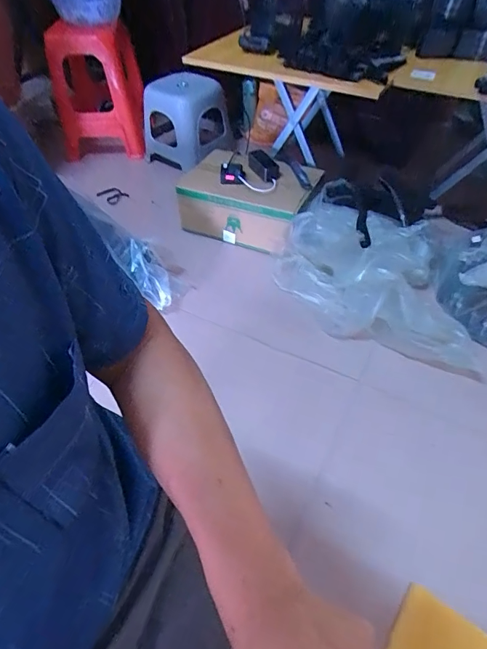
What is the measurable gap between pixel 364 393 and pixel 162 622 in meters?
0.735

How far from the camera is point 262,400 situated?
106.2cm

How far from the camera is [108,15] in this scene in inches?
59.53

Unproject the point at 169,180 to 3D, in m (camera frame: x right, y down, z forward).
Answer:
(-0.302, -0.590, 1.719)

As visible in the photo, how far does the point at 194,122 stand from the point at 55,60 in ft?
1.941

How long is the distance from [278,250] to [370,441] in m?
0.668

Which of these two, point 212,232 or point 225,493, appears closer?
point 225,493

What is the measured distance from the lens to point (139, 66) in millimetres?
1718

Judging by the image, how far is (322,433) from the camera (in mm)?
989

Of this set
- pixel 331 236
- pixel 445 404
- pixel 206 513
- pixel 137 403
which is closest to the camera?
pixel 206 513

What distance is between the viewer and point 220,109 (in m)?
1.726

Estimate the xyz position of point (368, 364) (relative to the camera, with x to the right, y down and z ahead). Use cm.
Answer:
(33.0, 10.5, 111.1)

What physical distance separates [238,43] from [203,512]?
1.349m

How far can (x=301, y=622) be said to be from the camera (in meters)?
0.271

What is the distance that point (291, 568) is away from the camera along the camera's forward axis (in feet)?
0.962

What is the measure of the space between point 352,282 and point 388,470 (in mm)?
489

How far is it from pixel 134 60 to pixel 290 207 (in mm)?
1005

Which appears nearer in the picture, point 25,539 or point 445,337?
point 25,539

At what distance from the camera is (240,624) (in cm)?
27.4

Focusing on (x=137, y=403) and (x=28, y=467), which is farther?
(x=137, y=403)

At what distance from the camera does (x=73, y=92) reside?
5.550 feet

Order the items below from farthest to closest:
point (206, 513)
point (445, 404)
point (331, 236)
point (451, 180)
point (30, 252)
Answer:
point (451, 180)
point (331, 236)
point (445, 404)
point (206, 513)
point (30, 252)

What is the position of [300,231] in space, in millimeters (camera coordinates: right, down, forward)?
(172, -282, 1268)
